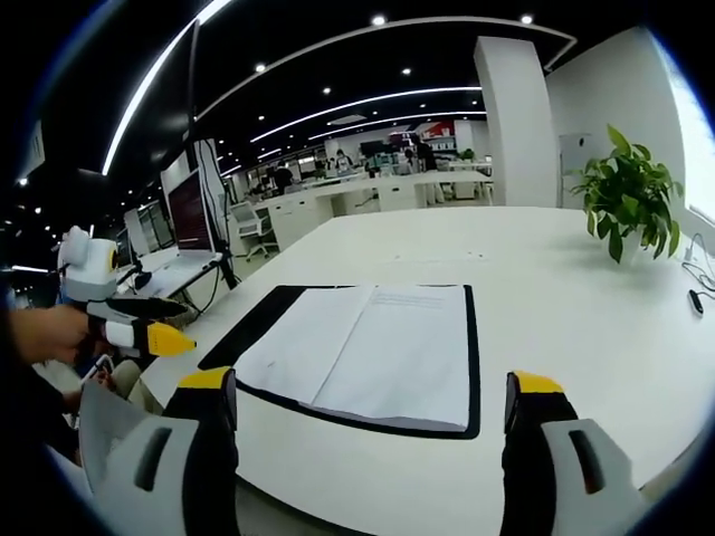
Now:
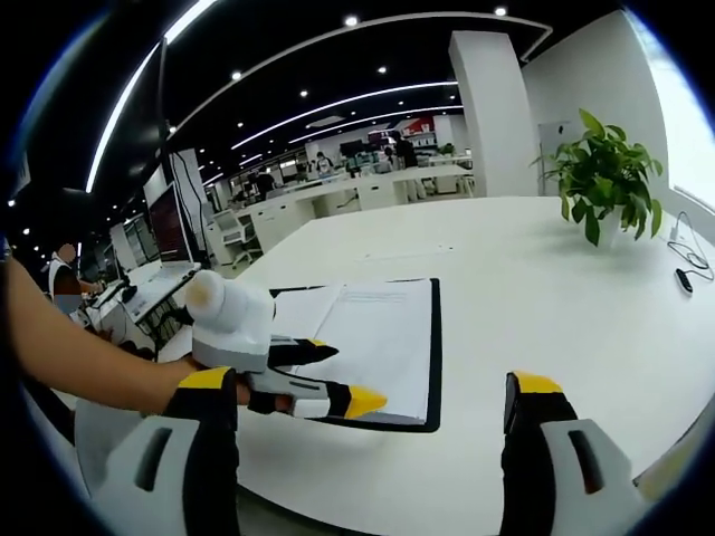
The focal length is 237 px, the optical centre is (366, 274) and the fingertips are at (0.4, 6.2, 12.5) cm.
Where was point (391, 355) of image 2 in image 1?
[429, 361]
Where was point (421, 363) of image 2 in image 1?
[460, 370]
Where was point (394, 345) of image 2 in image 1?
[431, 351]
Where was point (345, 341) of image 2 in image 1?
[380, 343]
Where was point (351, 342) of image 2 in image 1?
[386, 345]
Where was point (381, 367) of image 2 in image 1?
[419, 373]
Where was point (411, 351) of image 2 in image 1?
[449, 357]
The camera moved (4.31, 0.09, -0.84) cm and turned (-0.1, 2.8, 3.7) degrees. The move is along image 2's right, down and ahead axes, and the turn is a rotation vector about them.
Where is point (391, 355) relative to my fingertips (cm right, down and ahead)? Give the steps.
Same point in image 1: (429, 361)
Lens distortion: too large to triangulate
Depth ≈ 30.7 cm
Right of the camera ≈ 3.4 cm
Down from the camera ≈ 11.1 cm
Offset = (right, down, depth) - fingertips = (3.4, 11.1, 30.7) - (0.4, 6.2, 12.5) = (3.0, 4.9, 18.2) cm
Between the fingers? no
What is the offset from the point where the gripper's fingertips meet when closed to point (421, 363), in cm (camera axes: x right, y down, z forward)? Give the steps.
Same point in image 1: (460, 370)
Lens distortion: too large to triangulate
Depth ≈ 28.2 cm
Right of the camera ≈ 7.0 cm
Down from the camera ≈ 11.4 cm
Offset = (right, down, depth) - fingertips = (7.0, 11.4, 28.2) - (0.4, 6.2, 12.5) = (6.6, 5.2, 15.7) cm
Between the fingers? no
